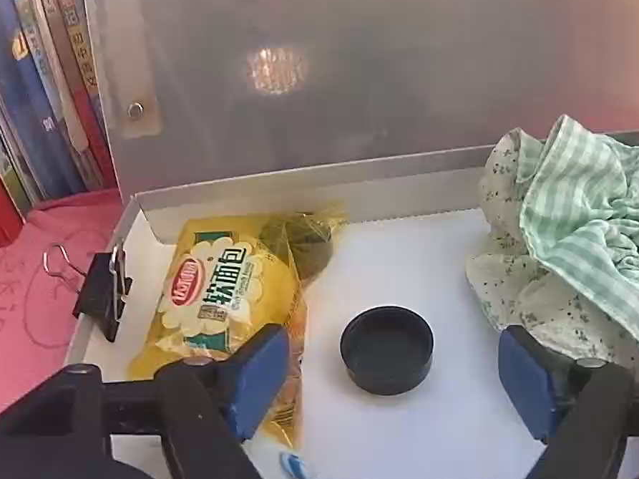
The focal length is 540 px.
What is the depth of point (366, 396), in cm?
18.4
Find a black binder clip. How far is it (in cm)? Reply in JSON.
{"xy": [99, 285], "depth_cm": 18.7}
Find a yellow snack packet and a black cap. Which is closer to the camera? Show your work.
Yellow snack packet: at (224, 292), depth ≈ 16.2 cm
Black cap: at (387, 349), depth ≈ 19.0 cm
Comparison: 16.2 < 19.0
Closer to the camera: yellow snack packet
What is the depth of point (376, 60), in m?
0.246
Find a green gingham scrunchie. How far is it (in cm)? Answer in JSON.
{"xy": [596, 242], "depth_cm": 17.0}
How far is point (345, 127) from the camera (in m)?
0.256
